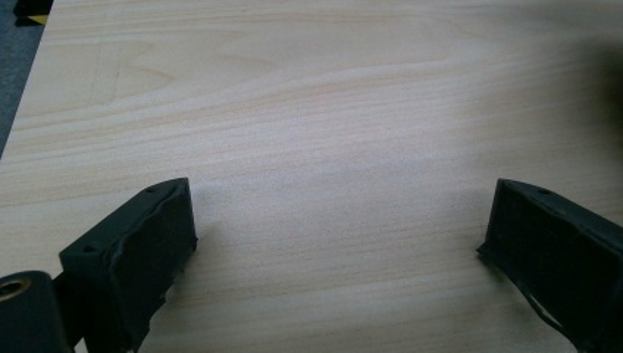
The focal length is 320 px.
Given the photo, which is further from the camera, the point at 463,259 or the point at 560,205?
the point at 463,259

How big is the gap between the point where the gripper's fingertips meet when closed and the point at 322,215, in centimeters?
0.9

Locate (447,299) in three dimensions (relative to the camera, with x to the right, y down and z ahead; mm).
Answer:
(41, 37, 96)

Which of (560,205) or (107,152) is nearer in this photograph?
(560,205)

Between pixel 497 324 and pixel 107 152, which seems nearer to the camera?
pixel 497 324

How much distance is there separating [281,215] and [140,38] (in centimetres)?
10.7

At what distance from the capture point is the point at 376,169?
4.50 inches

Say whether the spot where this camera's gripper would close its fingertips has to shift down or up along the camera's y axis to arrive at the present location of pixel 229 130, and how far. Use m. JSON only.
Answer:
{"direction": "up", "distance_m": 0.025}

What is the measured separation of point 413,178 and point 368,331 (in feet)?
0.172

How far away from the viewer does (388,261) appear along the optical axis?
0.101 meters

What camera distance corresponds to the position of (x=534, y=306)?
0.296 feet

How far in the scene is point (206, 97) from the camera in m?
0.128

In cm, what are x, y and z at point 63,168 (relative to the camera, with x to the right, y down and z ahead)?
(-9.2, -0.3, 11.8)

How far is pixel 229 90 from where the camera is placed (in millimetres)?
130

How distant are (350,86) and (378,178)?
4.2 cm

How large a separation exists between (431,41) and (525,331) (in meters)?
0.115

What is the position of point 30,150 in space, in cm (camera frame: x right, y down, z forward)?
(-10.9, -1.0, 12.3)

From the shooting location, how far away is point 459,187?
11.1 cm

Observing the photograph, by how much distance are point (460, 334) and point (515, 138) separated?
73 mm

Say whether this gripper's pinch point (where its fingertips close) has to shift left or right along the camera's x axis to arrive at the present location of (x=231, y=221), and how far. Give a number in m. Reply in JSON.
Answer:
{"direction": "left", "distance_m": 0.036}

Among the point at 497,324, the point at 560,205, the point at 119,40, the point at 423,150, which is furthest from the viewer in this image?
the point at 119,40

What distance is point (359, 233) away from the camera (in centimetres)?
10.6

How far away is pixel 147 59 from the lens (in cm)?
13.7

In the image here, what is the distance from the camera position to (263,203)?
109 millimetres

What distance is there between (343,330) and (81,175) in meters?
0.107

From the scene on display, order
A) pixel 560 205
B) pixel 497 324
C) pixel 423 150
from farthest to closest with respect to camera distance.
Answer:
1. pixel 423 150
2. pixel 497 324
3. pixel 560 205

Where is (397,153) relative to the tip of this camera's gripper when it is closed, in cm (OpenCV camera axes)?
(2.2, -1.6, 0.3)
